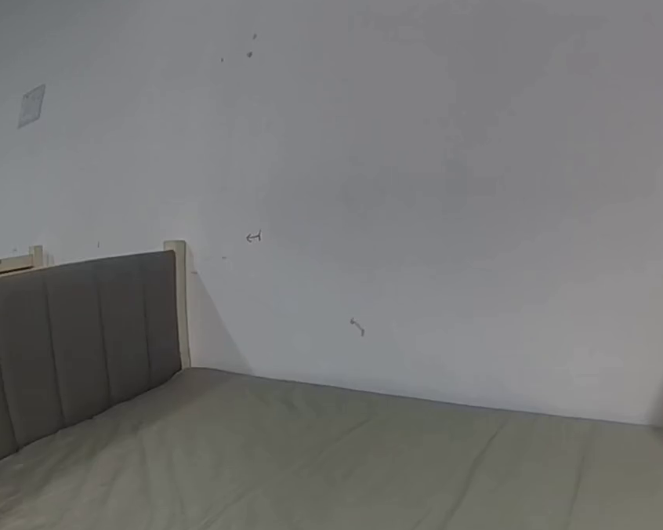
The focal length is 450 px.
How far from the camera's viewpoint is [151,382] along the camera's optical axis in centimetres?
126.1

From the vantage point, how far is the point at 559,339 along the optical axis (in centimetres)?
98.4

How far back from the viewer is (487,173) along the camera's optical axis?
104.7cm

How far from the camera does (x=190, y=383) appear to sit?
1.262 metres

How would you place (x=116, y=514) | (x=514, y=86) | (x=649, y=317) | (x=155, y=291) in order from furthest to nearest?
1. (x=155, y=291)
2. (x=514, y=86)
3. (x=649, y=317)
4. (x=116, y=514)

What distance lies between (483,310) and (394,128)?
1.716ft

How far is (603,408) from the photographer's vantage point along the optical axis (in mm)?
937

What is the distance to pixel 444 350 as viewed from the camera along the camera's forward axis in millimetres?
1109

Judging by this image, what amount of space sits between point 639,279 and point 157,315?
4.341 feet

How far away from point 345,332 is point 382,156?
1.561ft

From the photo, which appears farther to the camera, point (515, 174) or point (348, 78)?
point (348, 78)

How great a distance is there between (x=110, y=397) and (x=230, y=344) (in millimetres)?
412

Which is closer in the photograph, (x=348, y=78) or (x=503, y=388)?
(x=503, y=388)

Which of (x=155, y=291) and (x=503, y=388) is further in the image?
(x=155, y=291)

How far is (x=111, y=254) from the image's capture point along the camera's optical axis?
159.3 cm

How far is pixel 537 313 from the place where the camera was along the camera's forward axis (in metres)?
1.008

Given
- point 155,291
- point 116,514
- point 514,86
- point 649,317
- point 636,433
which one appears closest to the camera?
point 116,514

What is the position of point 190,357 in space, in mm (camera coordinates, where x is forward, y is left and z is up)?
(1455, 478, -276)

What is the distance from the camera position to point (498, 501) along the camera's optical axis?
24.33 inches

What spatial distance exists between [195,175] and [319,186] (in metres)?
0.444

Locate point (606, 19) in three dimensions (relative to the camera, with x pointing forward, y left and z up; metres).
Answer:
(0.901, -0.614, 0.676)

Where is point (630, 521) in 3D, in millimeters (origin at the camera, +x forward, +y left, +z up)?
(507, -457, -405)

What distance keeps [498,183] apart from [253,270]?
2.377ft
